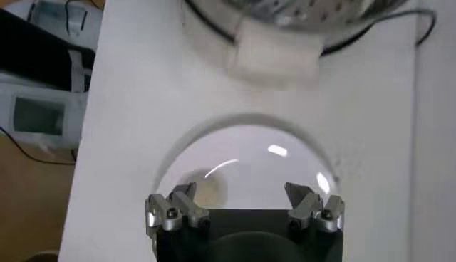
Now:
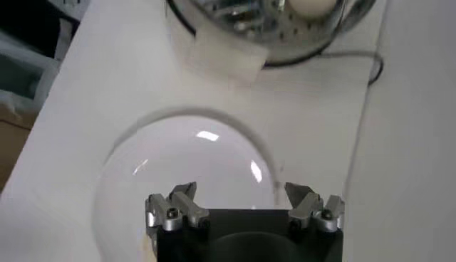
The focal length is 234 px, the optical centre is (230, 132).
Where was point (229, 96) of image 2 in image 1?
[264, 95]
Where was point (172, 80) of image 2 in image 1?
[201, 90]
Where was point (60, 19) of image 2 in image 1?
[69, 50]
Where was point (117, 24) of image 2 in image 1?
[132, 44]
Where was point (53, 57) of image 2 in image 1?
[70, 90]
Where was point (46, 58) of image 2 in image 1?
[64, 93]
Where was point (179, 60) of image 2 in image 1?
[203, 68]
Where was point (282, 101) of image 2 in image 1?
[323, 87]
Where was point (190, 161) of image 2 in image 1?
[239, 174]
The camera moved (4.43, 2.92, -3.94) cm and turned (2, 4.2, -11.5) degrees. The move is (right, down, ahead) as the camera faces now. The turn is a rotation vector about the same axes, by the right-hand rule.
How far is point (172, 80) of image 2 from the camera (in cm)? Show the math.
Match in image 1: (201, 90)
Lens distortion: small
Corrected for the turn = (201, 90) rotated by (-2, -4.2, 11.5) degrees = (192, 91)
Parallax in x = 192 - 172 = 20 px
Pixels from centre = 192 - 230 = -38 px
Depth = (focal length * move right - pixels from centre * move ahead) / parallax = (234 * 4.43 - (-38) * (-3.94)) / 20 = (1036.62 - 149.72) / 20 = 886.9 / 20 = 44.3 cm
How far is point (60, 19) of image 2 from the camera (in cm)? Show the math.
Match in image 1: (69, 50)
Lens distortion: small
Corrected for the turn = (69, 50) rotated by (-2, -4.2, 11.5) degrees = (65, 22)
Parallax in x = 65 - 60 = 5 px, too small to triangulate
Estimated depth: about 82.4 cm
